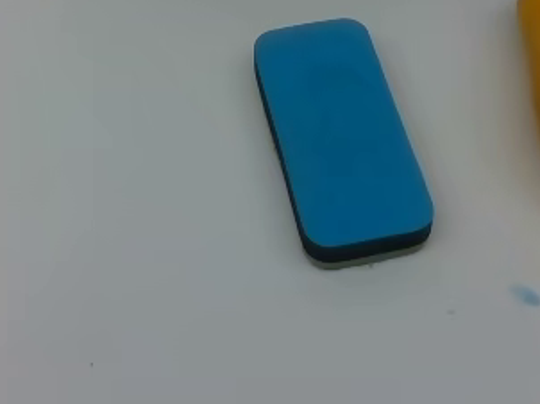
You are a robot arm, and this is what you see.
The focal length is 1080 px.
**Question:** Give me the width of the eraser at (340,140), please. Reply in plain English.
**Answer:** The true width of the eraser at (340,140) is 5.0 centimetres.

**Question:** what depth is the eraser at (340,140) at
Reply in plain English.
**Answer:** From the viewpoint of this photo, the eraser at (340,140) is 41.7 centimetres away.

